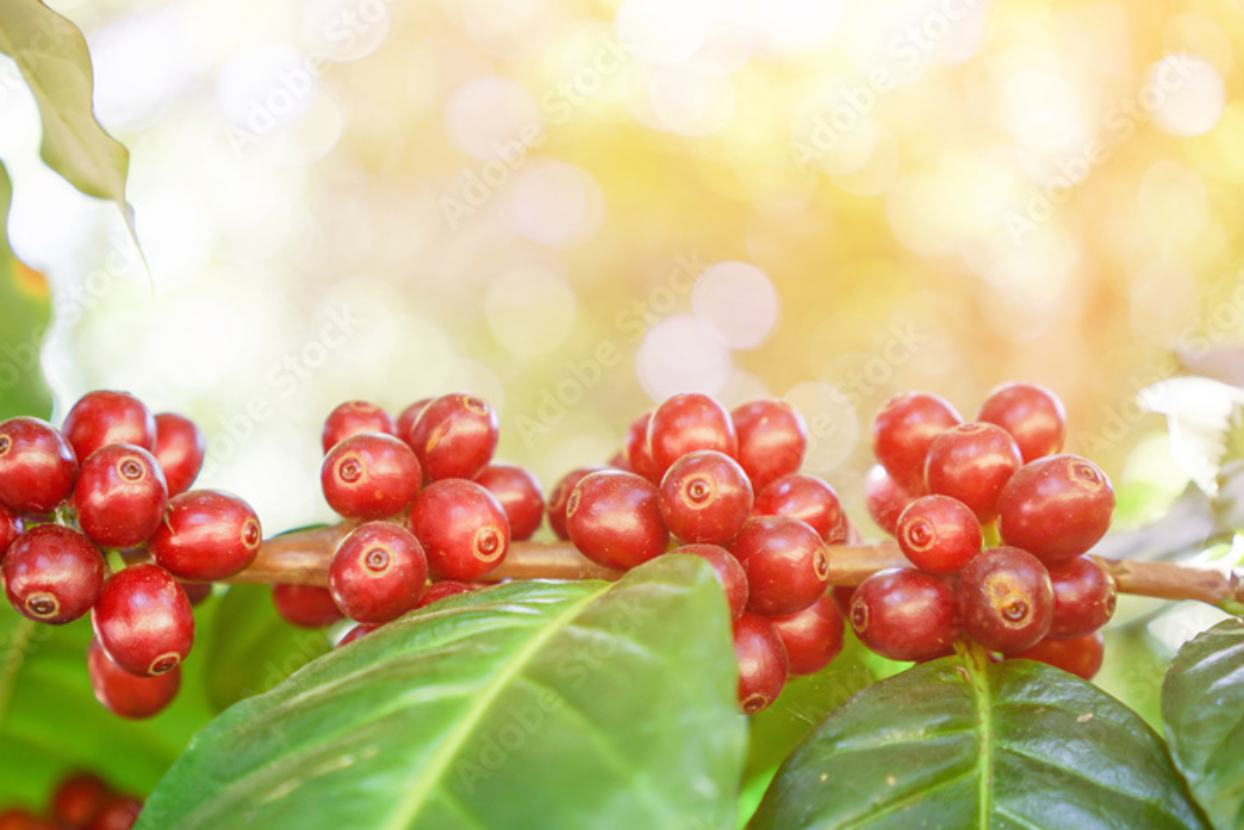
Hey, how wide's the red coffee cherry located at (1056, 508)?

0.015 m

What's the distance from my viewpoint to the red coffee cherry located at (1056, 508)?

0.164 m

